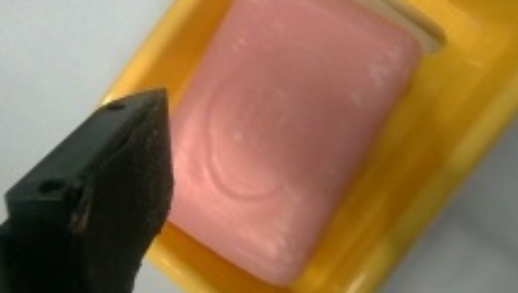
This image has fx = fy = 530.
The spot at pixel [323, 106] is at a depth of 0.135m.
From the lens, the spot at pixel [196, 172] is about 0.144m away.
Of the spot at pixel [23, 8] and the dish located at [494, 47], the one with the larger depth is the spot at pixel [23, 8].
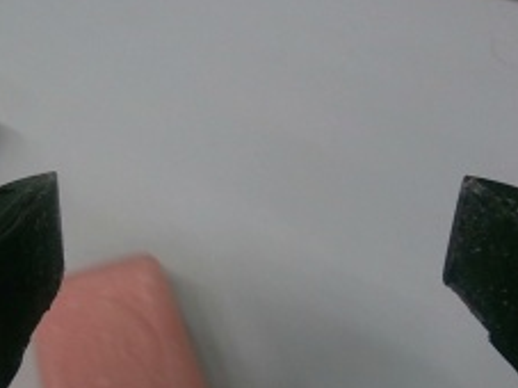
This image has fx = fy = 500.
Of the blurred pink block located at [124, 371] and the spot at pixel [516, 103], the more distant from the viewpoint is the spot at pixel [516, 103].
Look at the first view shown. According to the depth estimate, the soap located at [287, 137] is 0.138m from the camera.
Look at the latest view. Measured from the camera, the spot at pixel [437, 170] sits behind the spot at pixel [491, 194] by 0.191m.
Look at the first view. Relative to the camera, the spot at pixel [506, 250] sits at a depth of 0.165m.
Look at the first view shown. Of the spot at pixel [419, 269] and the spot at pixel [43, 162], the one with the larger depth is the spot at pixel [419, 269].
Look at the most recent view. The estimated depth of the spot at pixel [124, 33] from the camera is 0.314m.
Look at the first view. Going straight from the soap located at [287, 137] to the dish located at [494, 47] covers 0.068m.
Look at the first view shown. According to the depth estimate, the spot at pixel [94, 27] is 0.195m from the camera.
